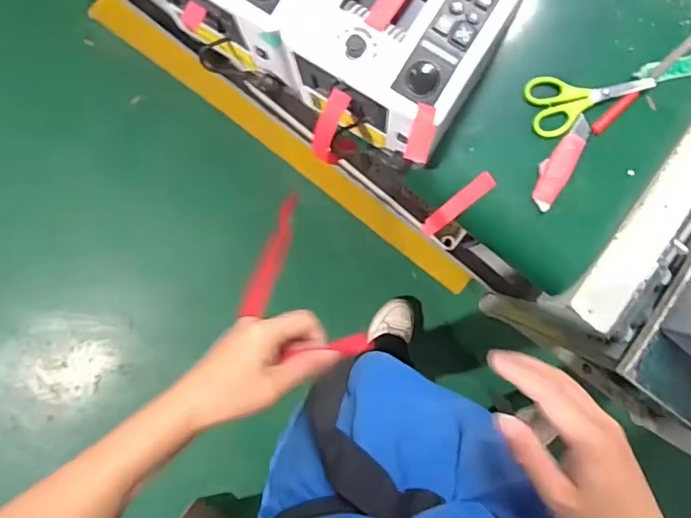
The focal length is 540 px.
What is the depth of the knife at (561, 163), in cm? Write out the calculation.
Opposite edges: (587, 122), (534, 203)
Physical size across the view ≈ 9.4 cm
Size in the image = √((587 - 534)² + (203 - 122)²) = 97 px
Depth = focal length · physical size / size in the image = 540 · 9.4 / 97 = 52.3 cm
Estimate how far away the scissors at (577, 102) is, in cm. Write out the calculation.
Opposite edges: (525, 84), (655, 86)
Physical size across the view ≈ 13.0 cm
Size in the image = √((655 - 525)² + (86 - 84)²) = 130 px
Depth = focal length · physical size / size in the image = 540 · 13.0 / 130 = 54.0 cm
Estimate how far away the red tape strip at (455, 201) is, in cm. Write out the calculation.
Opposite edges: (423, 233), (492, 176)
Physical size across the view ≈ 8.9 cm
Size in the image = √((492 - 423)² + (233 - 176)²) = 89 px
Depth = focal length · physical size / size in the image = 540 · 8.9 / 89 = 54.0 cm
